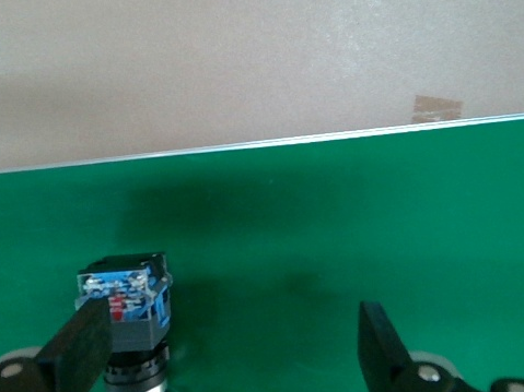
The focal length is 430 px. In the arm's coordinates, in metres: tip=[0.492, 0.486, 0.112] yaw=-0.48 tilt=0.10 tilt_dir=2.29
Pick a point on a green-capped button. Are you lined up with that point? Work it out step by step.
Green-capped button: pixel (128, 316)
Going straight down, the gripper lands at: (252, 271)
Error right in the picture ≈ -0.041 m
Error up in the picture ≈ 0.001 m
Picture right, in the arm's axes = (cos(yaw), sin(yaw)) = (cos(-0.48), sin(-0.48)) = (0.887, -0.462)
Picture up, in the arm's axes = (-sin(yaw), cos(yaw)) = (0.462, 0.887)
Move = error right × picture right + error up × picture up = -0.041 × (0.887, -0.462) + 0.001 × (0.462, 0.887) = (-0.036, 0.020) m
New position = tip + move = (0.492, 0.486) + (-0.036, 0.020) = (0.456, 0.506) m
Length of the move = √((-0.036)² + 0.020²) = 0.041 m
Lined up (within 0.02 m)? 0.041 ≥ 0.02, so no
